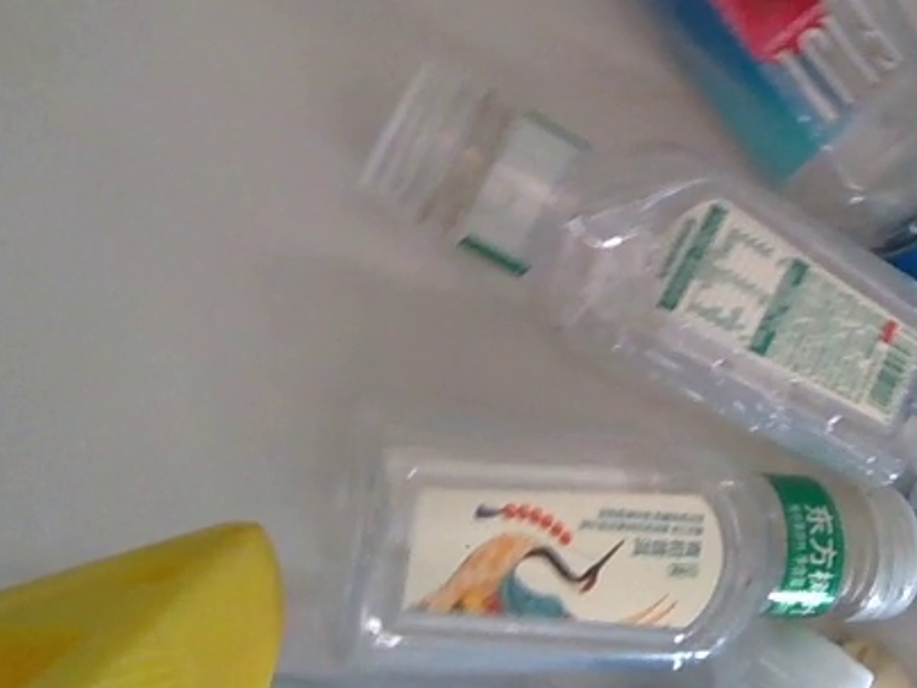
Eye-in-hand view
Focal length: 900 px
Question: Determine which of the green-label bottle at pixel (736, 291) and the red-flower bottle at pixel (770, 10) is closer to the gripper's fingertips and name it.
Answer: The green-label bottle.

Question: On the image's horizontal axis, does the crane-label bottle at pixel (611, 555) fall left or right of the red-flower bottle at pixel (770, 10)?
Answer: Left.

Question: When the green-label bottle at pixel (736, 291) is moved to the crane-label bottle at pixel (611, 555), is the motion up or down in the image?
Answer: Down.

